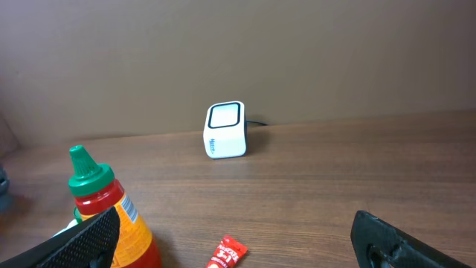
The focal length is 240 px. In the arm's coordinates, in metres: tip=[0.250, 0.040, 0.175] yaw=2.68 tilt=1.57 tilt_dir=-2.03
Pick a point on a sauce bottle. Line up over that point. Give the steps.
Sauce bottle: pixel (134, 237)
Where the gripper would land: below the picture
Error right in the picture ~ -0.131 m
Error up in the picture ~ 0.115 m
Picture right, in the arm's axes = (cos(yaw), sin(yaw)) = (cos(2.68), sin(2.68)) = (-0.895, 0.445)
Picture up, in the arm's axes = (-sin(yaw), cos(yaw)) = (-0.445, -0.895)
Move = error right * picture right + error up * picture up = -0.131 * (-0.895, 0.445) + 0.115 * (-0.445, -0.895) = (0.066, -0.161) m
Target = tip + move = (0.250, 0.040) + (0.066, -0.161) = (0.316, -0.121) m
Length of the move = sqrt(0.066**2 + (-0.161)**2) = 0.174 m
Lined up before the move (within 0.02 m)? 0.174 >= 0.02, so no
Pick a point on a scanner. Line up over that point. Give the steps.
Scanner: pixel (224, 129)
Where the gripper would land: below the picture
Error right in the picture ~ -0.047 m
Error up in the picture ~ 0.394 m
Picture right, in the arm's axes = (cos(yaw), sin(yaw)) = (cos(2.68), sin(2.68)) = (-0.895, 0.445)
Picture up, in the arm's axes = (-sin(yaw), cos(yaw)) = (-0.445, -0.895)
Move = error right * picture right + error up * picture up = -0.047 * (-0.895, 0.445) + 0.394 * (-0.445, -0.895) = (-0.133, -0.374) m
Target = tip + move = (0.250, 0.040) + (-0.133, -0.374) = (0.117, -0.334) m
Length of the move = sqrt((-0.133)**2 + (-0.374)**2) = 0.397 m
Lined up before the move (within 0.02 m)? 0.397 >= 0.02, so no
